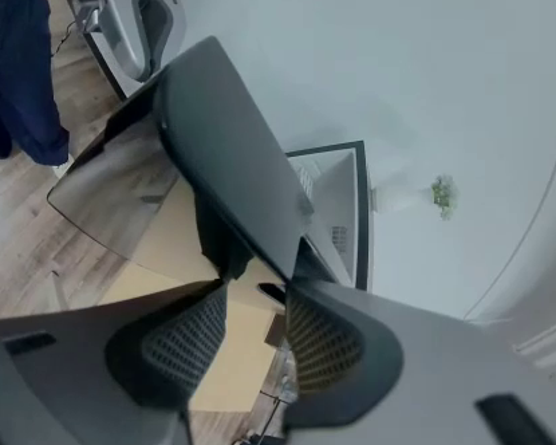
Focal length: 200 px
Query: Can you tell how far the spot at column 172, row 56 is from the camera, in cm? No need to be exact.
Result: 13
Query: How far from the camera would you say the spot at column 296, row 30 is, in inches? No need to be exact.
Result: 19
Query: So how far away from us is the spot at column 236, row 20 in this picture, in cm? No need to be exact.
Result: 48
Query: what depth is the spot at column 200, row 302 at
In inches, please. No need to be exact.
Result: 4
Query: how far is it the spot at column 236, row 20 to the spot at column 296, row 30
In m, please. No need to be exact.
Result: 0.22
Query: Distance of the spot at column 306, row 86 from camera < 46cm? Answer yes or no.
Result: no
